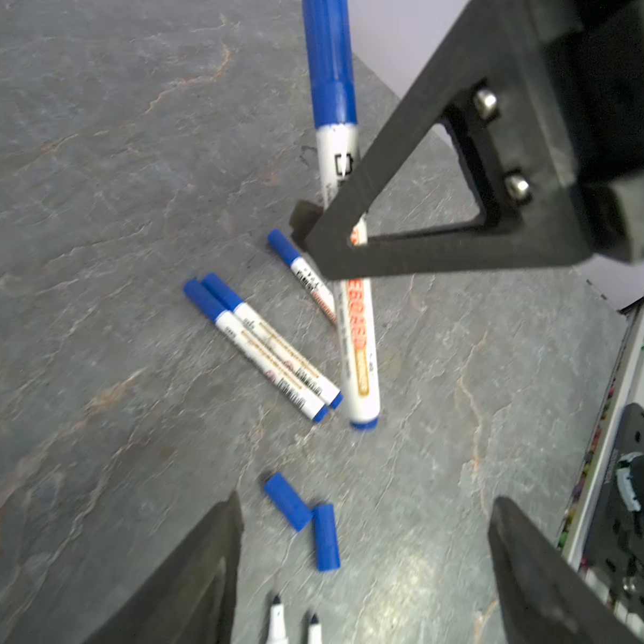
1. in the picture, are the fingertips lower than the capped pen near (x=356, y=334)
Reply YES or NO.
YES
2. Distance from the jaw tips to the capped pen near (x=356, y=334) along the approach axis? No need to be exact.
5 cm
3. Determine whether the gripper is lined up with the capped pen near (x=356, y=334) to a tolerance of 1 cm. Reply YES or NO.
NO
